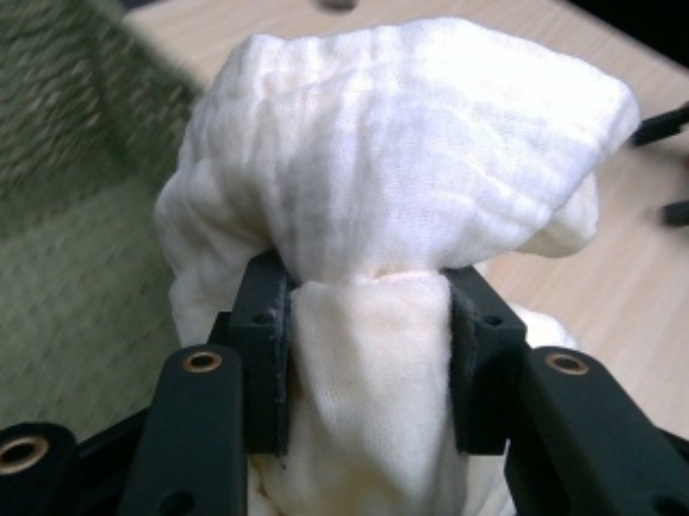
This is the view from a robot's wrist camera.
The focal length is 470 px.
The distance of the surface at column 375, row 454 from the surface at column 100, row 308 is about 234 millimeters.
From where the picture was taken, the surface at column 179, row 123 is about 231 millimeters away.
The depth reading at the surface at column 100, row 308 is 260 millimeters.
